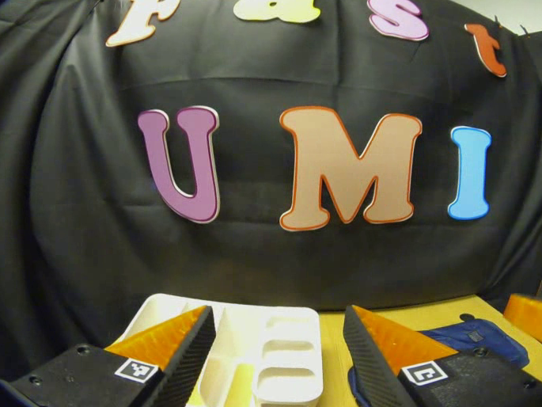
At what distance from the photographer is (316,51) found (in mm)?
487

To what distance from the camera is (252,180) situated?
0.535 metres

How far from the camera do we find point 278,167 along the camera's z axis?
52.5 cm

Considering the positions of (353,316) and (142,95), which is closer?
(353,316)

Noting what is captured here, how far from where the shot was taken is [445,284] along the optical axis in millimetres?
556

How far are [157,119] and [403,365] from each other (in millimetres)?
641

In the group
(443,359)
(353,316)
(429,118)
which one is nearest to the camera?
(443,359)

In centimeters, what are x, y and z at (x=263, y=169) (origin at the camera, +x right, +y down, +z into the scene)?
(-1.5, -8.0, 52.8)

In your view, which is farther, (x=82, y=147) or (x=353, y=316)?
(x=82, y=147)

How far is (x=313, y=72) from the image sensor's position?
49.4 cm

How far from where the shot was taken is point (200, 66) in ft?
1.685

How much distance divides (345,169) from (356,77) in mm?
252

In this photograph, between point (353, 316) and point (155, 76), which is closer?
point (353, 316)

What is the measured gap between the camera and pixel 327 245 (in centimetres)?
54.8

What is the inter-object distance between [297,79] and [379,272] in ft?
1.797

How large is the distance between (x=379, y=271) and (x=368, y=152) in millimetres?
323

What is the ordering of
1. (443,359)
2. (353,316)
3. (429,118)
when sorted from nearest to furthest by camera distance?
(443,359)
(353,316)
(429,118)

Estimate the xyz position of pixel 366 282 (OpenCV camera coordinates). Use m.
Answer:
(0.232, 0.220, 0.560)

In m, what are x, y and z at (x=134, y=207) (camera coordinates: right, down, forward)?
(-0.359, 0.011, 0.599)

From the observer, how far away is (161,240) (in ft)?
1.995

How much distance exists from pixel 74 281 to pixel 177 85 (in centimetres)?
68.6

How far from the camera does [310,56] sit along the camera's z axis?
490 mm

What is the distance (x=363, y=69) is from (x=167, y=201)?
58.3 centimetres
